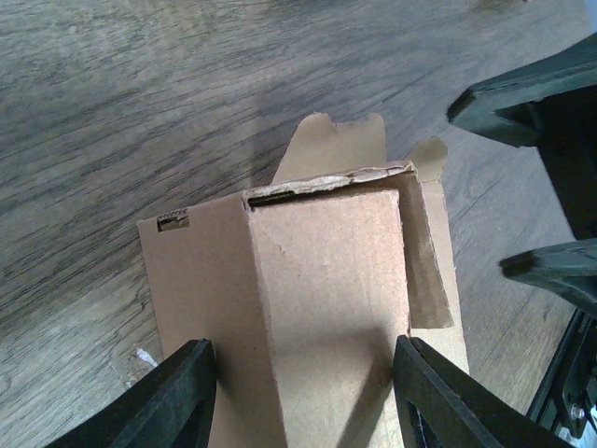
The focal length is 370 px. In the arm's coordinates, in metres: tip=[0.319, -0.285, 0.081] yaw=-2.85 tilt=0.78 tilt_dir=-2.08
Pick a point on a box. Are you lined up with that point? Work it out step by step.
Box: pixel (303, 271)
Spot straight below the gripper: (304, 360)
Gap right in the picture ≈ -0.013 m
Gap up in the picture ≈ 0.024 m
Picture right, in the arm's axes = (cos(yaw), sin(yaw)) = (cos(-2.85), sin(-2.85)) = (-0.958, -0.287)
Picture up, in the arm's axes = (-sin(yaw), cos(yaw)) = (0.287, -0.958)
Move = gap right × picture right + gap up × picture up = -0.013 × (-0.958, -0.287) + 0.024 × (0.287, -0.958) = (0.019, -0.019) m
Goal = tip + move = (0.319, -0.285) + (0.019, -0.019) = (0.338, -0.304) m
Length of the move = √(0.019² + (-0.019)²) = 0.027 m
Lined up (within 0.02 m)? 0.027 ≥ 0.02, so no
